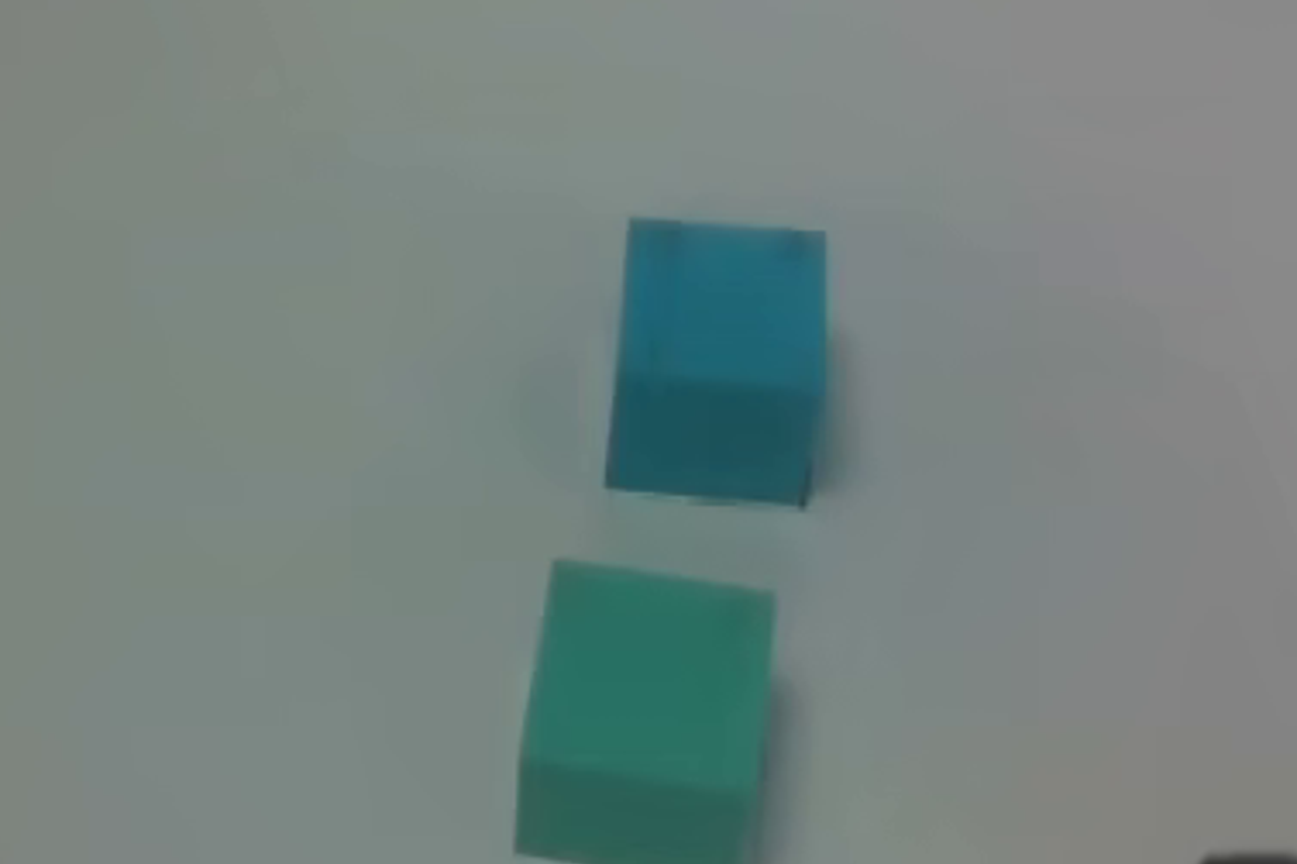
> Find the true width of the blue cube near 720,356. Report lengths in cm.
4 cm
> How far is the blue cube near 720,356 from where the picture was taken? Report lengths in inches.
16 in
